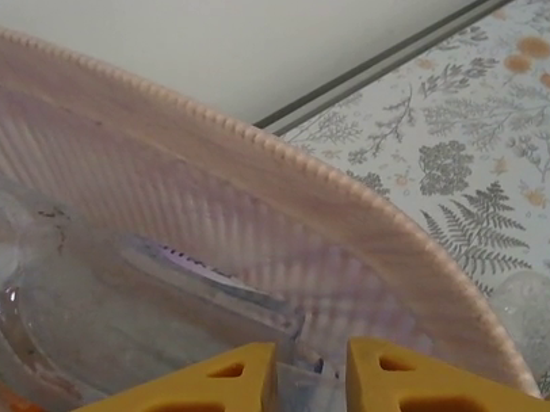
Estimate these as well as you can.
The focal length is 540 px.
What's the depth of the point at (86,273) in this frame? 17.3 cm
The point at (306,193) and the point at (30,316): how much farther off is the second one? 4.0 cm
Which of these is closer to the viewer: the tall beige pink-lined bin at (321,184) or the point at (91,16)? the tall beige pink-lined bin at (321,184)
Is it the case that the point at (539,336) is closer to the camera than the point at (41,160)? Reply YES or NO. NO
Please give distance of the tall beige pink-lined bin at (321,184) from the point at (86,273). 8.9 cm
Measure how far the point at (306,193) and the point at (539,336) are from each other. 35.0 cm
